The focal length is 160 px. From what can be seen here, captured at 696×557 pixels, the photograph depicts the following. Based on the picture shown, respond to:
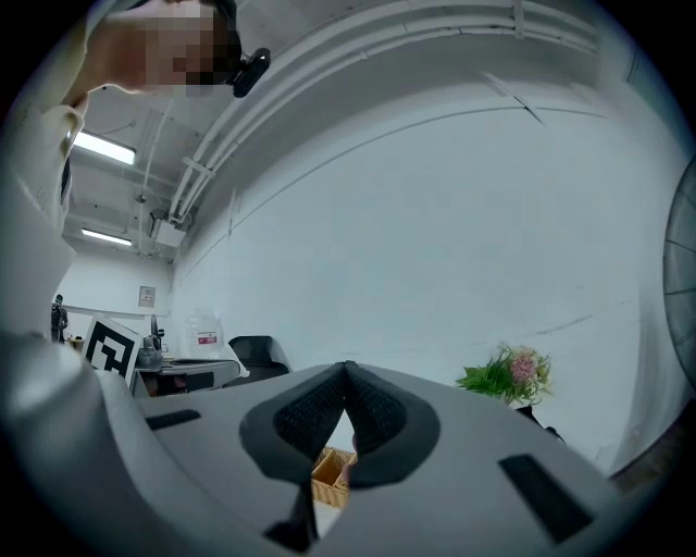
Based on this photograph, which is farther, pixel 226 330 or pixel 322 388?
pixel 226 330

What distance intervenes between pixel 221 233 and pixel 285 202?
1127 millimetres

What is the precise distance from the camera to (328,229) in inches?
31.96

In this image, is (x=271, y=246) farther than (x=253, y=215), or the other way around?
(x=253, y=215)

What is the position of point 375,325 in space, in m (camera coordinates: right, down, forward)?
(0.109, 0.177, 0.616)

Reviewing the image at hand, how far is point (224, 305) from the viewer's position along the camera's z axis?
4.093 ft

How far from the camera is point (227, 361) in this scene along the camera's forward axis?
17.4 cm

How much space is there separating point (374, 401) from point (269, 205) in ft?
4.60

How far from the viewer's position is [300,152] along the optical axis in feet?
3.59

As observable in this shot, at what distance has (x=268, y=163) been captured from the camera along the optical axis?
1.33 meters

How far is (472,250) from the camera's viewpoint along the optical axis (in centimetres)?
49.4

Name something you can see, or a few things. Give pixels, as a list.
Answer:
- box (328,475)

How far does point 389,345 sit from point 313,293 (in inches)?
16.60

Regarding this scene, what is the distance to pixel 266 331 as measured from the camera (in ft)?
2.98

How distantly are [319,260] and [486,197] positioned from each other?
0.78 meters

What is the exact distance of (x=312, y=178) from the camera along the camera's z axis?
958 millimetres

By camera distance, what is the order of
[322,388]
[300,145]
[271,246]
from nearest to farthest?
[322,388], [271,246], [300,145]

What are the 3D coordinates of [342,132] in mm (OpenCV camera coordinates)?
(-38, -1036, 922)
